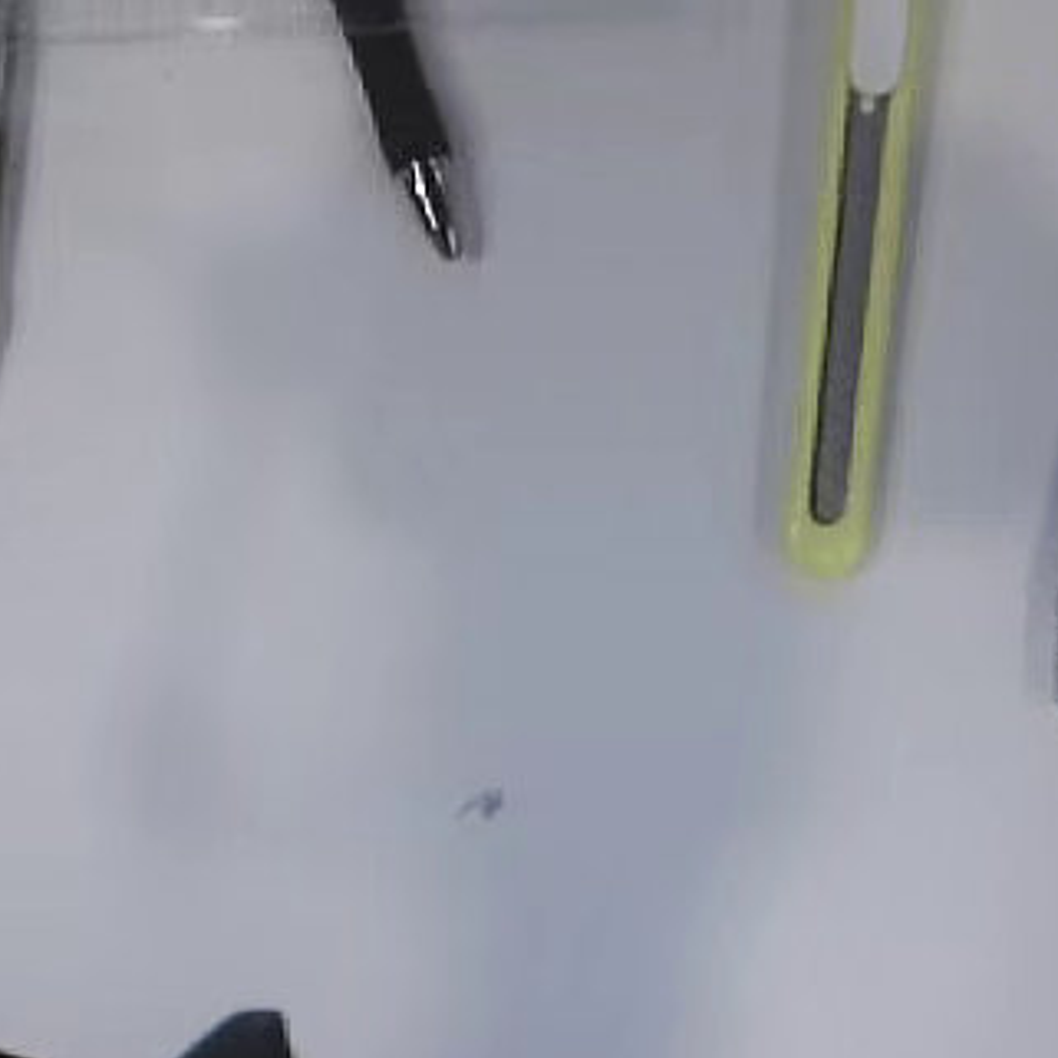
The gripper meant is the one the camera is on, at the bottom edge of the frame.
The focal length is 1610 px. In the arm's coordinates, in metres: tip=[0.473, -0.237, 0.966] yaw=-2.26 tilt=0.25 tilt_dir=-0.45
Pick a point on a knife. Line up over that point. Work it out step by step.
Knife: pixel (852, 281)
Where the gripper would land: (741, 674)
Error right in the picture ≈ 0.019 m
Error up in the picture ≈ 0.068 m
Picture right, in the arm's axes = (cos(yaw), sin(yaw)) = (cos(-2.26), sin(-2.26)) = (-0.636, -0.772)
Picture up, in the arm's axes = (-sin(yaw), cos(yaw)) = (0.772, -0.636)
Move = error right * picture right + error up * picture up = 0.019 * (-0.636, -0.772) + 0.068 * (0.772, -0.636) = (0.040, -0.058) m
New position = tip + move = (0.473, -0.237) + (0.040, -0.058) = (0.513, -0.295) m
Length of the move = sqrt(0.040^2 + (-0.058)^2) = 0.070 m
Lined up already (within 0.02 m)? 0.070 >= 0.02, so no
